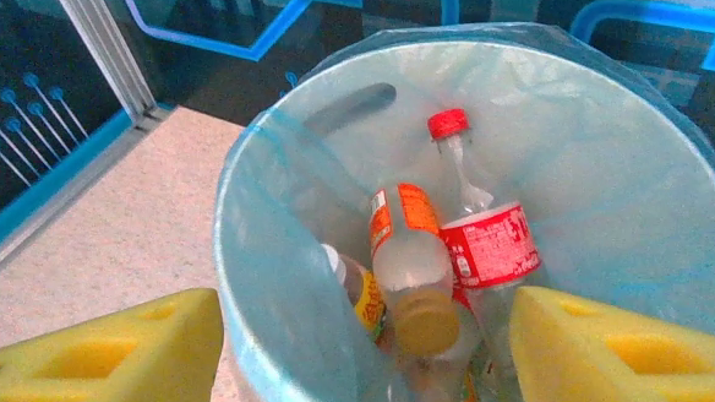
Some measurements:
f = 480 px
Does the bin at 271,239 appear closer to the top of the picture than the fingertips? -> yes
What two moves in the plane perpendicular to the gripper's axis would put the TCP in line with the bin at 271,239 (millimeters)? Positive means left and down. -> 53, 107
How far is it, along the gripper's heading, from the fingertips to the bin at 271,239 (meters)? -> 0.155
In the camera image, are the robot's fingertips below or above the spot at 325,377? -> above
